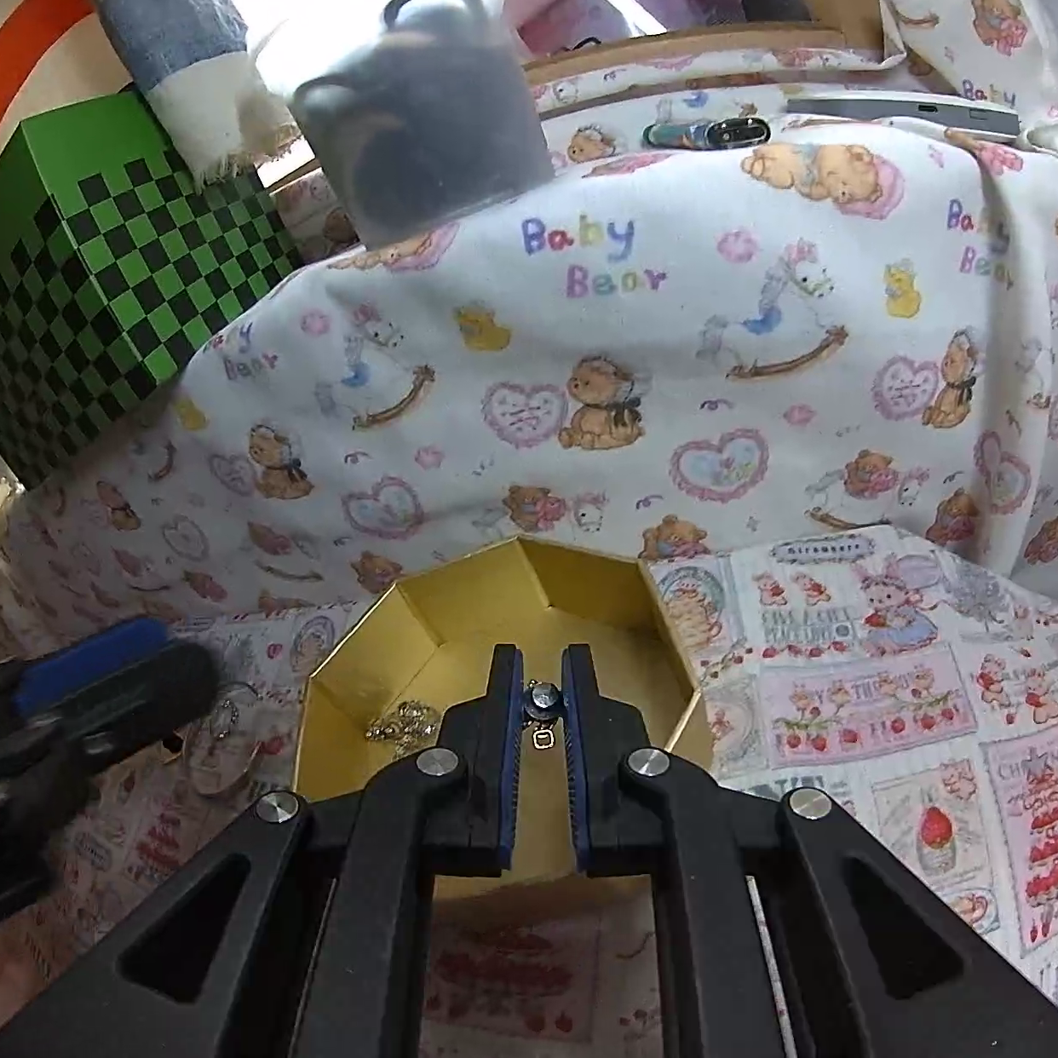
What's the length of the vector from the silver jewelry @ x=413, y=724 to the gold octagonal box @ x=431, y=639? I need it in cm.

approx. 3.8 centimeters

